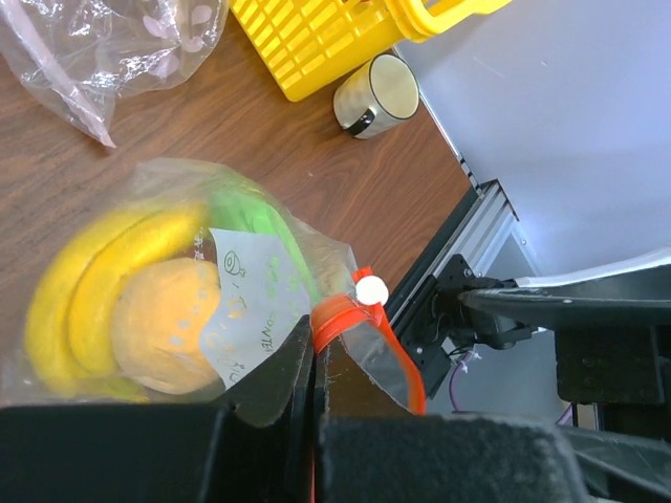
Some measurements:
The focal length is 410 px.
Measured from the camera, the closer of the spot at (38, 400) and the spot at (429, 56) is the spot at (38, 400).
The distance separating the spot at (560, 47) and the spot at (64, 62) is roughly 600 millimeters.
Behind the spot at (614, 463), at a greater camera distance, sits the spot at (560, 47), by 412 millimeters.
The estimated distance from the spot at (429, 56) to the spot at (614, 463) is 680 millimeters.
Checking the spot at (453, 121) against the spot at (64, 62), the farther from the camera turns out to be the spot at (453, 121).
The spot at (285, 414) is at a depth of 65 millimeters.
